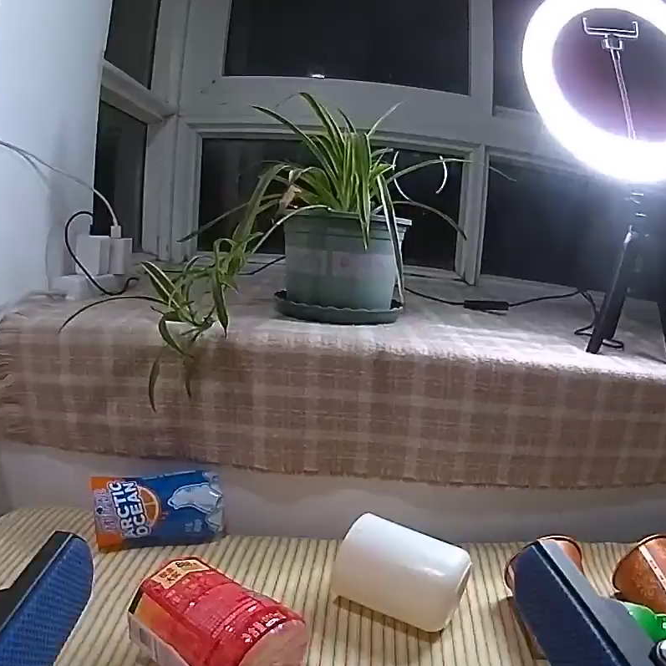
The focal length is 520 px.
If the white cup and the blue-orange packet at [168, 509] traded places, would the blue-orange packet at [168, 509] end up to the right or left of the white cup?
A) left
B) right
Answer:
B
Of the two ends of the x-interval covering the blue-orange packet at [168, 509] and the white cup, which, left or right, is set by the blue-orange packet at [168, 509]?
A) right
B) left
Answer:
B
